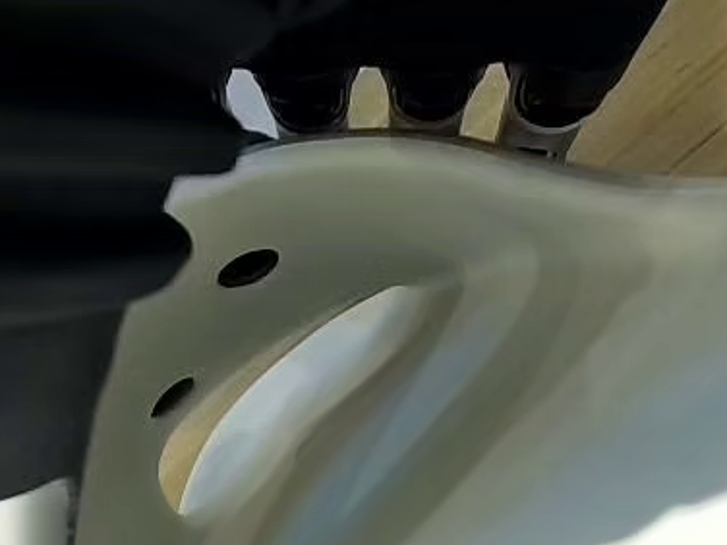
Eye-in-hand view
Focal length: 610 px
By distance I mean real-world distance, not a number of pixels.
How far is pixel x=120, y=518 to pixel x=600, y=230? ~12.0 centimeters.
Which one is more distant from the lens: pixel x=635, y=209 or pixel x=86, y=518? Pixel x=635, y=209.
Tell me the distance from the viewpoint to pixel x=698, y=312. ~13.7 centimeters.
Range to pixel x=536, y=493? ~12.3 centimeters.
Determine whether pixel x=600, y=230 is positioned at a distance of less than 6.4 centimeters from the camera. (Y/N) N.
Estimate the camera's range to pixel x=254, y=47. ~6.3 centimeters.
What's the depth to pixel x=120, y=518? ~12.3 centimeters.
